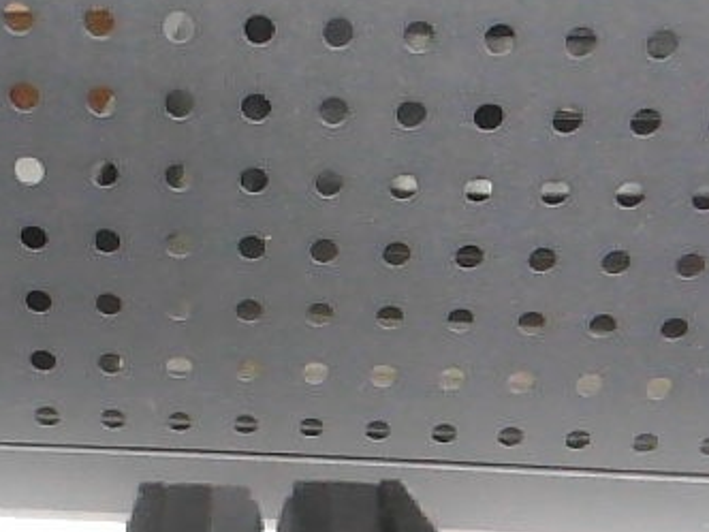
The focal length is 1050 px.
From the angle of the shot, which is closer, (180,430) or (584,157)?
(584,157)

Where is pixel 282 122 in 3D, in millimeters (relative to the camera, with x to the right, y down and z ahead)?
(-15, -30, 218)

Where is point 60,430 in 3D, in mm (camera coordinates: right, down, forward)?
(-70, 40, 249)

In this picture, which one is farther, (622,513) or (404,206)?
(622,513)

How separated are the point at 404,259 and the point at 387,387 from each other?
0.106ft

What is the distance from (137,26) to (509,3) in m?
0.074

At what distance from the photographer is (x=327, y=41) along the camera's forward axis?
213 millimetres

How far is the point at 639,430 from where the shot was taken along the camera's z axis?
25.5cm

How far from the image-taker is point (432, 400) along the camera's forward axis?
0.815ft

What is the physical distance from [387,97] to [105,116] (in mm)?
58

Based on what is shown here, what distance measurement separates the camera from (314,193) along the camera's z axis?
0.738 feet

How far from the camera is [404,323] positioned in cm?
23.9

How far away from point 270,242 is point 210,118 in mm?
30

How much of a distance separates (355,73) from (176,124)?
0.126 feet

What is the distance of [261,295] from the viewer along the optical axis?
235 millimetres

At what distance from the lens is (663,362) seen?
0.247 m

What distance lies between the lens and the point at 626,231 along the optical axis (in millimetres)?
232

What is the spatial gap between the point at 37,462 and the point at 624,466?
0.465 ft

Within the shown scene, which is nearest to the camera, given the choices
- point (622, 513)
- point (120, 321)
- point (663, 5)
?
point (663, 5)

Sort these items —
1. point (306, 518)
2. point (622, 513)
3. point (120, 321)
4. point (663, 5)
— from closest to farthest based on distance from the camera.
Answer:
point (306, 518), point (663, 5), point (120, 321), point (622, 513)

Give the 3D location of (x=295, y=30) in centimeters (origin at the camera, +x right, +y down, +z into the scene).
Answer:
(-1.2, -4.7, 21.1)

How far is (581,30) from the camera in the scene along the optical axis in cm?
21.6

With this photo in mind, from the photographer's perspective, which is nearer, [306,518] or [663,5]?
[306,518]
